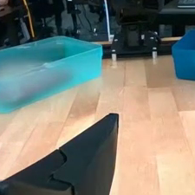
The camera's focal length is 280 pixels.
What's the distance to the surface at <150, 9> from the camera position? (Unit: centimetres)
Roughly 54.2 centimetres from the viewpoint.
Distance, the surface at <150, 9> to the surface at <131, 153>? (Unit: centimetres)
30.3 centimetres or so.
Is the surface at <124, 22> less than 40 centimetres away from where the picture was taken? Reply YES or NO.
NO
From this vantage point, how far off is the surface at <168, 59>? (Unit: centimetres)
Roughly 70.8 centimetres from the viewpoint.
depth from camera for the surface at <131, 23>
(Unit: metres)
Depth: 0.720 metres.
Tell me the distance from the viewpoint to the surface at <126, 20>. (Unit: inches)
28.2 inches from the camera.
